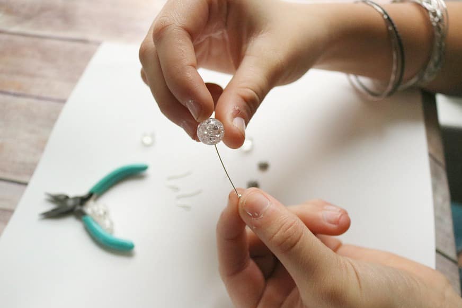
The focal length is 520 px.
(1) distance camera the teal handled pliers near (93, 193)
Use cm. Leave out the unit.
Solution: 41.6
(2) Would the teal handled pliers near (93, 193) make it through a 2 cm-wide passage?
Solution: No
